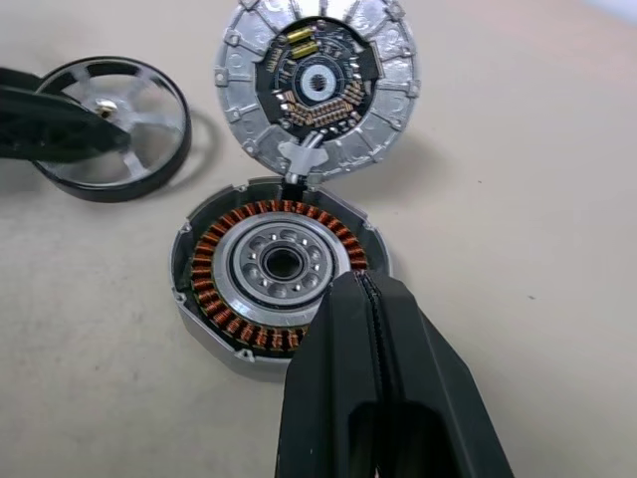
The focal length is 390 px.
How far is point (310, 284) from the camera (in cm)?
16.4
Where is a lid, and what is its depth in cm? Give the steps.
Pixel: (317, 80)
Edges: (219, 92), (419, 92)
Span in the image = 419 - 219 = 200 px
Physical span ≈ 8.9 cm
Distance from the camera = focal length × physical span / span in the image = 390 × 8.9 / 200 = 17.4 cm
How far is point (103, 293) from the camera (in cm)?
17.1
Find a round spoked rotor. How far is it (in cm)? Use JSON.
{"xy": [122, 90], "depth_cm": 21.9}
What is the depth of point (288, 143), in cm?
18.2
